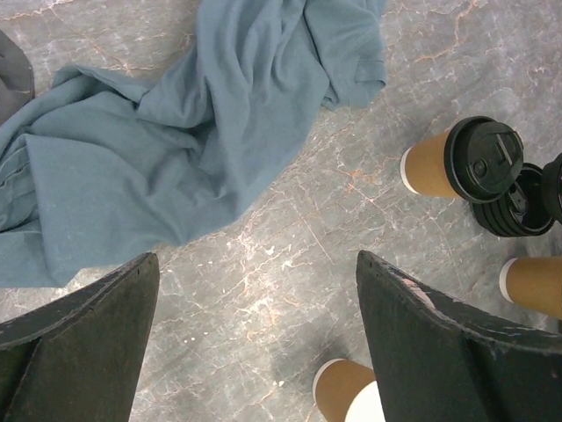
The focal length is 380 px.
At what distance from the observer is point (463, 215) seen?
506 mm

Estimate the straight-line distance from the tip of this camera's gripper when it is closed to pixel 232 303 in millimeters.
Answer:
255

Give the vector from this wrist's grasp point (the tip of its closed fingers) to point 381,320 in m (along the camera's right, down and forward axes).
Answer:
(0.041, 0.015, -0.030)

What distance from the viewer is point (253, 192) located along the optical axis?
0.367m

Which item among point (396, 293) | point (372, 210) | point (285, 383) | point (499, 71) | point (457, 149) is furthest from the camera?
point (499, 71)

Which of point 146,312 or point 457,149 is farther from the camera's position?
point 457,149

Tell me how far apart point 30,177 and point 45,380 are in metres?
0.299

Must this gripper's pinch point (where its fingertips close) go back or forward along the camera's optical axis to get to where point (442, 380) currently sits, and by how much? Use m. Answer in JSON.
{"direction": "back", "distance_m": 0.069}

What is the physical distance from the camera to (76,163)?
30.2 cm

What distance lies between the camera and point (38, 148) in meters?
0.286

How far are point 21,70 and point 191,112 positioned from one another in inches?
5.94

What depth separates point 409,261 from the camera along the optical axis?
0.473 meters

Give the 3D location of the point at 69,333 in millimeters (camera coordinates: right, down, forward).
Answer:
(-44, 25, 76)

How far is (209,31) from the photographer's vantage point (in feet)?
1.110

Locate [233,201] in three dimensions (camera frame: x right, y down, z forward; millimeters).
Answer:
(-46, -9, 360)

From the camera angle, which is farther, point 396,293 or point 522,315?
point 522,315

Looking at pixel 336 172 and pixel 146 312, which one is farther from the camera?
pixel 336 172

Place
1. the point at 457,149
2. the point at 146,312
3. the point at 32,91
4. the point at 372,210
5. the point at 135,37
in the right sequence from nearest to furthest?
the point at 146,312 < the point at 32,91 < the point at 135,37 < the point at 457,149 < the point at 372,210

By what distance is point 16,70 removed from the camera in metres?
0.311

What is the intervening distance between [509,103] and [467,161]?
0.791 feet

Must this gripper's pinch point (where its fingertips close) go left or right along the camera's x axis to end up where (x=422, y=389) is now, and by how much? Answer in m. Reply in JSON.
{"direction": "right", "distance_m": 0.043}

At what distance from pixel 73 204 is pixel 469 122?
378 mm

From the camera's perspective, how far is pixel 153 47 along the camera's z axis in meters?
0.362

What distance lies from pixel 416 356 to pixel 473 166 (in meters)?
0.334

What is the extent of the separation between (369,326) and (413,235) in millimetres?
369

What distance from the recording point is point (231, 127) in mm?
324

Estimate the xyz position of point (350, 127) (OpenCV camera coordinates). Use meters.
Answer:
(0.080, -0.096, 0.445)
